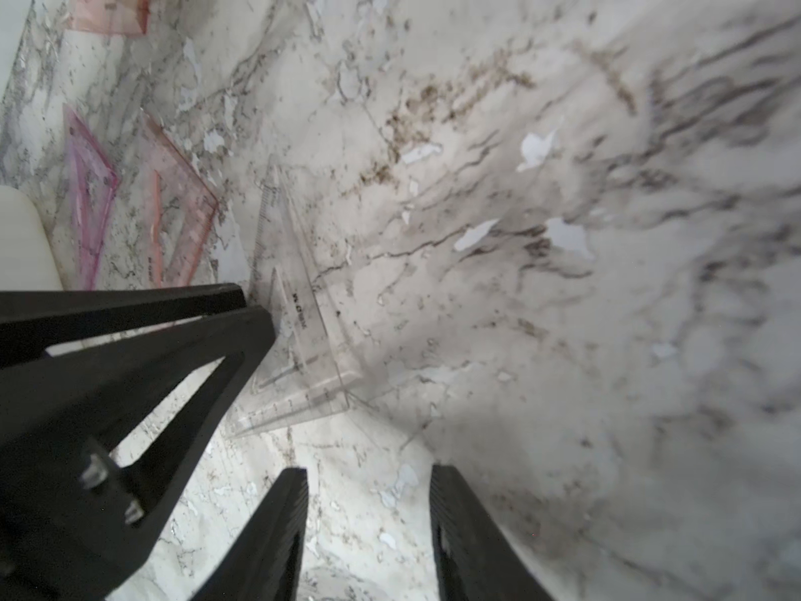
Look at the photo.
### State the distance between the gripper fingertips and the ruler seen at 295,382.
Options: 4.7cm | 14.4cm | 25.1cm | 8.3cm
4.7cm

